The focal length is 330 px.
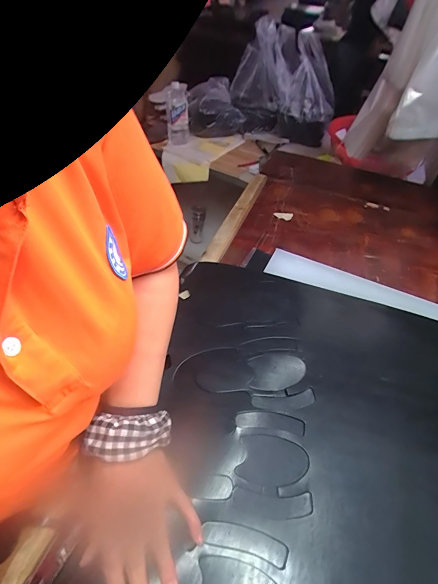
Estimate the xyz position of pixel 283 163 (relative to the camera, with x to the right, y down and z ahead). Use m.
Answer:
(0.189, -0.378, 0.973)

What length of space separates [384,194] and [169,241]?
788 millimetres

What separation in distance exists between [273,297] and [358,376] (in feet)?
0.589

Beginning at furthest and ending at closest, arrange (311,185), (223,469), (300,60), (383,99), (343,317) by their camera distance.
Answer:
1. (300,60)
2. (311,185)
3. (383,99)
4. (343,317)
5. (223,469)

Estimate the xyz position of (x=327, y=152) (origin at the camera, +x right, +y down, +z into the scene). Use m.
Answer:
(0.462, -0.594, 1.409)

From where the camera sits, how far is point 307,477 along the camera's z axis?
1.235 ft

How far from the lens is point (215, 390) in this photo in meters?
0.439

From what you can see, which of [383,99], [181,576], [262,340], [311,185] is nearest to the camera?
[181,576]

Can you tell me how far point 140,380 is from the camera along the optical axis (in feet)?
1.208

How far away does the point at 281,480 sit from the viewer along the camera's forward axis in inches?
14.64

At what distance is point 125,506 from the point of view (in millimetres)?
330

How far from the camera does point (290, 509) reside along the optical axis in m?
0.356

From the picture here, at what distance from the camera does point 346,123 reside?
1373 mm

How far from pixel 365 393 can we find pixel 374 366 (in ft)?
0.170

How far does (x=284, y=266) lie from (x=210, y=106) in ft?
3.556

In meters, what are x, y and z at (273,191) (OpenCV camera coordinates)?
(0.143, -0.264, 0.866)

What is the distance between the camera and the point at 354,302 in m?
0.572

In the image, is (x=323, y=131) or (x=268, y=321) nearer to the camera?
(x=268, y=321)

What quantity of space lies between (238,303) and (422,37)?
59.1 centimetres

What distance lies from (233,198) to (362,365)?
91.3cm

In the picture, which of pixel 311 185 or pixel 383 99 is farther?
pixel 311 185

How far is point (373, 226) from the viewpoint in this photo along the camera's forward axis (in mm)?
796
